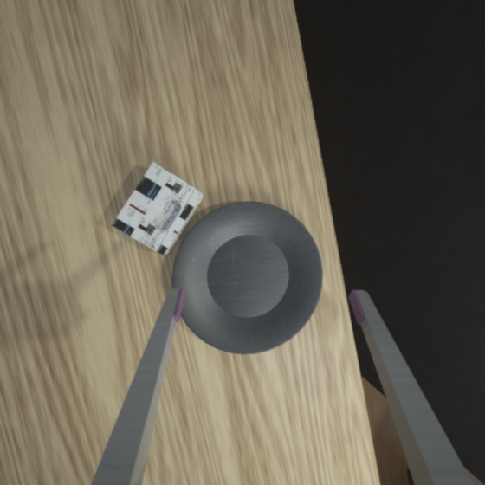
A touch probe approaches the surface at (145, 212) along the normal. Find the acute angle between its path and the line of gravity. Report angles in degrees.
0

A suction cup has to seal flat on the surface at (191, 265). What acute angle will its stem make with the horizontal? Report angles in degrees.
67

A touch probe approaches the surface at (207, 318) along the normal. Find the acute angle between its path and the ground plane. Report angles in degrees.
67

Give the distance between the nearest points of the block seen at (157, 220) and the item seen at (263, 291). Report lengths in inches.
0.3

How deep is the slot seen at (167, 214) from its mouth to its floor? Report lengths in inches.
0.5

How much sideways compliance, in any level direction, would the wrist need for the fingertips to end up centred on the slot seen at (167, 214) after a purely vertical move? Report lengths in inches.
3.5

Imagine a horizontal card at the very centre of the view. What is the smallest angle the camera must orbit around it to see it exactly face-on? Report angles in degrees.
10

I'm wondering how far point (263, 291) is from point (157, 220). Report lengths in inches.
6.6

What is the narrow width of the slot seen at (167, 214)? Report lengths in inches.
0.8

